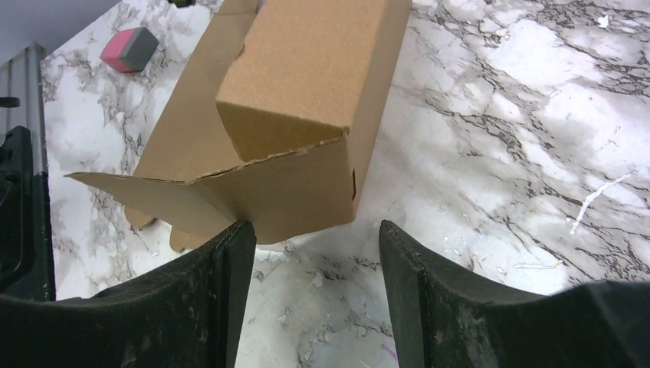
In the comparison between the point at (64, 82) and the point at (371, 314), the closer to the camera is the point at (371, 314).
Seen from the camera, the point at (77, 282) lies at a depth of twenty-four centimetres.
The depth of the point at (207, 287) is nine centimetres.
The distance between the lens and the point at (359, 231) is nineteen centimetres.
